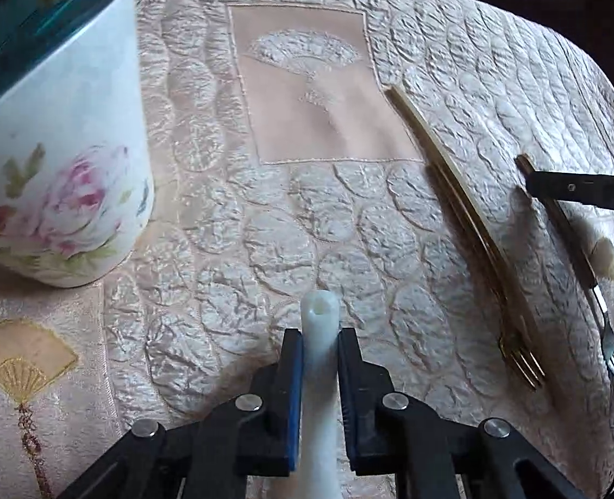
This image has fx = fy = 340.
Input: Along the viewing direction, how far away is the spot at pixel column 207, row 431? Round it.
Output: Estimated at 7cm.
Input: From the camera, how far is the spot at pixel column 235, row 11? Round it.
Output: It's roughly 18cm from the lens.
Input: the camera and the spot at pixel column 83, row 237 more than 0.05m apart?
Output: Yes.
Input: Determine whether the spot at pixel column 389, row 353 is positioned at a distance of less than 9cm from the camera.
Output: No.
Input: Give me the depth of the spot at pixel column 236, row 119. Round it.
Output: Depth: 18cm.
